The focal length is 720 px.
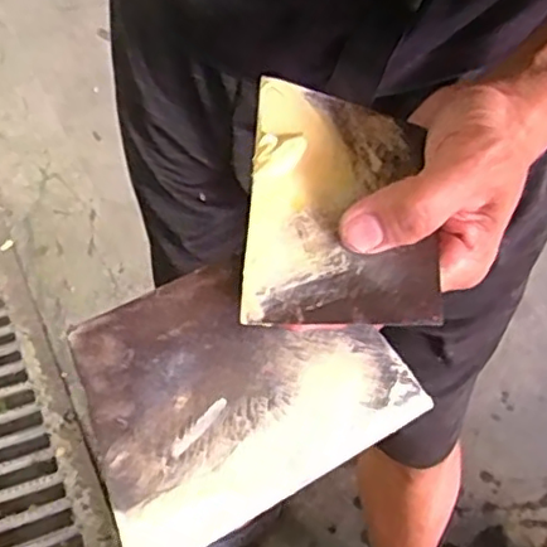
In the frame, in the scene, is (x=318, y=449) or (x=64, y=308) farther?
(x=64, y=308)

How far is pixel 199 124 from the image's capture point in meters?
0.574

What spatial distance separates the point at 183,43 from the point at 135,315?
295 mm

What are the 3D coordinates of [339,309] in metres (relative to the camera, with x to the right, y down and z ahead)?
(0.027, 0.015, 0.294)

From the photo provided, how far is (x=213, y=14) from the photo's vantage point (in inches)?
19.21

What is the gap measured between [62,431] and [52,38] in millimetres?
1284

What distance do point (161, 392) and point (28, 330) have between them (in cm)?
112.2

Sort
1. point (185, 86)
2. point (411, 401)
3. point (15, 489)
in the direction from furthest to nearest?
point (15, 489) → point (185, 86) → point (411, 401)

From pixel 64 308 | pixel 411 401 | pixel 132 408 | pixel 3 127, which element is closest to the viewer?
pixel 132 408

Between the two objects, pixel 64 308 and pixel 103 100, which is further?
pixel 103 100

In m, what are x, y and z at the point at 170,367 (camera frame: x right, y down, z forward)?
(-0.041, 0.038, 0.286)

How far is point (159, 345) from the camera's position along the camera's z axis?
287 mm

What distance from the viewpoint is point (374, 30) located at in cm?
46.3

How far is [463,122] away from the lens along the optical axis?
1.011 ft

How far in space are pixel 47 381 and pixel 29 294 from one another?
231 millimetres

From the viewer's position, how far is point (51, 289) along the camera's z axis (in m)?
1.416

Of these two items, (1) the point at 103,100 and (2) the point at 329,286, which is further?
(1) the point at 103,100

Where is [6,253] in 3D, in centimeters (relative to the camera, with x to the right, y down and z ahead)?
(-54.2, -3.9, 144.3)

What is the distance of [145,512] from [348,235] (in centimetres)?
13.8

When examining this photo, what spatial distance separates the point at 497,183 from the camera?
0.307 meters

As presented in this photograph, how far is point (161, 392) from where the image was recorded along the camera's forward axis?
0.926 feet

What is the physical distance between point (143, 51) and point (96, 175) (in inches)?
41.95

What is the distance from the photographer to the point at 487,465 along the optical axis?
45.31 inches
